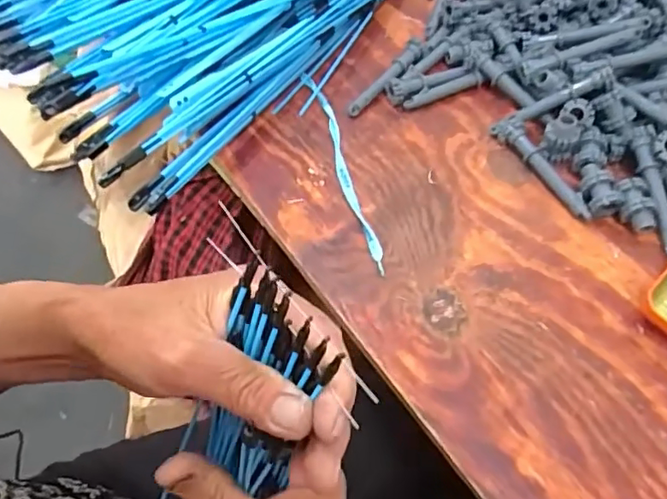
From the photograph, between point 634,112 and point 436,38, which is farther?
point 436,38

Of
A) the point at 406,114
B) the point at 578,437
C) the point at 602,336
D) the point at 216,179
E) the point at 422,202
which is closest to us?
the point at 578,437

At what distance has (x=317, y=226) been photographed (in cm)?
41.9

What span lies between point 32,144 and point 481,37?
125.1 centimetres

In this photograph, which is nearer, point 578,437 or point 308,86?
point 578,437

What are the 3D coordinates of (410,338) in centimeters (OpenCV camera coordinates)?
(5.0, 5.8, 36.9)

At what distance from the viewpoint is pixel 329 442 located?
0.221 meters

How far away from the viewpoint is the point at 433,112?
1.571 feet

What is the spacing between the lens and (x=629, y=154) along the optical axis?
0.434 meters

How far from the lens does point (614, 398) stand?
13.62 inches

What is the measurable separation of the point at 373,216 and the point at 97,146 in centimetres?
21.8

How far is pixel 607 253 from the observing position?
0.401 metres

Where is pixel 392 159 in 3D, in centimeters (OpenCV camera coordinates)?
(4.7, -7.2, 45.1)

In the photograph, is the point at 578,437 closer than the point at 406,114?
Yes

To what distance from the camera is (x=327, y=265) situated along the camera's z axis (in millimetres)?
401

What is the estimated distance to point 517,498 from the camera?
318mm

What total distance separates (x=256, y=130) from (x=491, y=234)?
0.692 ft

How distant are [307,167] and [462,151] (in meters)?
0.125

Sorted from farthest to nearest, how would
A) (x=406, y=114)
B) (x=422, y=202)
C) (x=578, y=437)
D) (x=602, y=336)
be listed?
(x=406, y=114) → (x=422, y=202) → (x=602, y=336) → (x=578, y=437)

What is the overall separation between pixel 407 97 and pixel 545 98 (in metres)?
0.110

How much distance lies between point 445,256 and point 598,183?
0.413ft

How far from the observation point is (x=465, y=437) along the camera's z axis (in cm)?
33.6

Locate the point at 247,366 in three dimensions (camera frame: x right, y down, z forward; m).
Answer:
(-0.036, 0.049, 0.238)
